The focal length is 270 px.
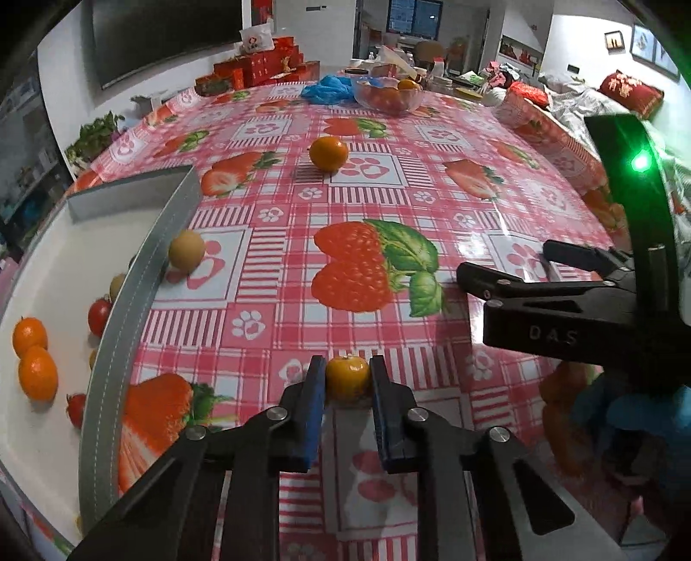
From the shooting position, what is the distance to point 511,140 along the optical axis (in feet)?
1.195

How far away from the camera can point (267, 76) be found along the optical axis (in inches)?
65.42

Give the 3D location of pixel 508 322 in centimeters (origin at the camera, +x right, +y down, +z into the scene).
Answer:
(6.4, 1.1, 9.3)

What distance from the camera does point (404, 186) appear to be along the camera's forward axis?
0.224 metres

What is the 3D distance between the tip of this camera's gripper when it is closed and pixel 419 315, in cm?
5.1

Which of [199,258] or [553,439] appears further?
[199,258]

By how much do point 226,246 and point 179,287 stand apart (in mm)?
45

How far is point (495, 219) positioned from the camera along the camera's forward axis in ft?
0.680

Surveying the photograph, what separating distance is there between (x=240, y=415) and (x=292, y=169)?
0.706 feet

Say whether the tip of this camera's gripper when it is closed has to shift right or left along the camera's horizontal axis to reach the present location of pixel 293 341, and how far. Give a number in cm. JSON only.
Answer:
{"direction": "left", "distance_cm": 2.9}

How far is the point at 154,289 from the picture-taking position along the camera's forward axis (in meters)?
0.142

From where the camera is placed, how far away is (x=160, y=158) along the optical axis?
0.264 metres

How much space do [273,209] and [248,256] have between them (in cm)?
5.1

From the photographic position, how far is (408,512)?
90 mm

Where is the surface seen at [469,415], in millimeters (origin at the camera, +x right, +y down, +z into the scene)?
(63, 62, 118)

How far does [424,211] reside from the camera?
0.205 metres

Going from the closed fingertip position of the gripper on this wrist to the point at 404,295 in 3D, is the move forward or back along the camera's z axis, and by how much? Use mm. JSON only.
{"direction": "forward", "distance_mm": 27}

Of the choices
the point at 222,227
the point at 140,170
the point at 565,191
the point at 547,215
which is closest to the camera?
the point at 222,227

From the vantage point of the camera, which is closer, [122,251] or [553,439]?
[553,439]

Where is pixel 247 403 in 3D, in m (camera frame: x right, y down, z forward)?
(-0.050, 0.053, 0.117)

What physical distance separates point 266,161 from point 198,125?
239 millimetres

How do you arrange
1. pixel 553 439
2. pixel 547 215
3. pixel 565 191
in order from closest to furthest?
pixel 553 439 → pixel 547 215 → pixel 565 191

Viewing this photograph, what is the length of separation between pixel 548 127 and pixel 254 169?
0.558 m

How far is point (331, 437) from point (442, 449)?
6.6 cm

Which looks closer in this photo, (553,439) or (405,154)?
(553,439)

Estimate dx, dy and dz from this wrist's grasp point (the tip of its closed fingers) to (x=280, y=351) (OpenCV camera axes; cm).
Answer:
(-3.5, -0.6, 0.3)

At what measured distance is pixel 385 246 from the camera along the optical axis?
179mm
